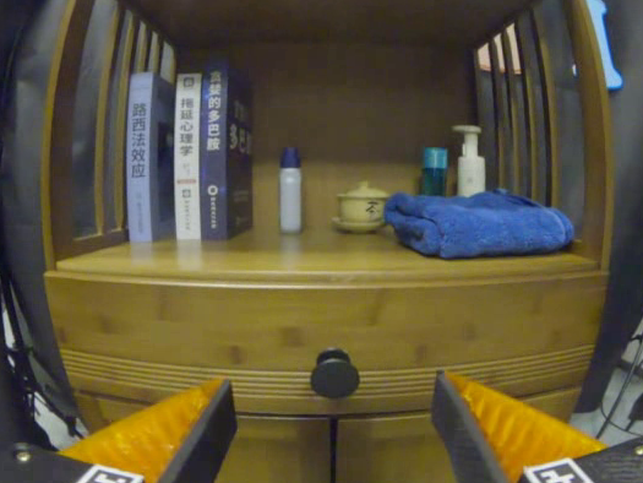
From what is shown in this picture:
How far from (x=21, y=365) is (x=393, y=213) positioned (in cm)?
82.0

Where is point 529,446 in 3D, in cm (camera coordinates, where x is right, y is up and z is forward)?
(5.8, -6.7, 8.8)

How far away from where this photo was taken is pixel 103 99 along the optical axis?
1.293 ft

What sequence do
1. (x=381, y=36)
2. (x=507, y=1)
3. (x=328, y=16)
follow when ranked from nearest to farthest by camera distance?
(x=507, y=1) → (x=328, y=16) → (x=381, y=36)

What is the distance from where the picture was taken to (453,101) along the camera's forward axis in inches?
25.69

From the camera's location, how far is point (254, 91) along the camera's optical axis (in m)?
0.641

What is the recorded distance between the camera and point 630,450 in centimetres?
6.5

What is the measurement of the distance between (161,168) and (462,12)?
50.2cm

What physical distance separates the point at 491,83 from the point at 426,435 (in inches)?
22.93

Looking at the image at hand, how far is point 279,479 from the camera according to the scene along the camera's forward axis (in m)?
0.352

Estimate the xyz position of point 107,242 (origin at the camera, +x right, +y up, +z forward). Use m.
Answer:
(-0.254, -0.002, 0.428)

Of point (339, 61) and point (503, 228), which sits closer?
point (503, 228)

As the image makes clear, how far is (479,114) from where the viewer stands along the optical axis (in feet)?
2.035

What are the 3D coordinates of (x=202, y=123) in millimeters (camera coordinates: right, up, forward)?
(-158, 177, 491)

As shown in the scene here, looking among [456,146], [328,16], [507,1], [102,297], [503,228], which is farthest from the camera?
[456,146]

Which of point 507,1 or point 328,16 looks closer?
point 507,1

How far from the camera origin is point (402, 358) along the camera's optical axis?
0.323m

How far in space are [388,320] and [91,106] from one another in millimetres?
662

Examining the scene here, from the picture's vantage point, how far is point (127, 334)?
0.317m

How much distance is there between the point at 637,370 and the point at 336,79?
1.384 m

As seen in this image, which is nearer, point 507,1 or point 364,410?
point 364,410

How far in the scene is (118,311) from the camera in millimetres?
313

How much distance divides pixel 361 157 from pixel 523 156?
27.2cm
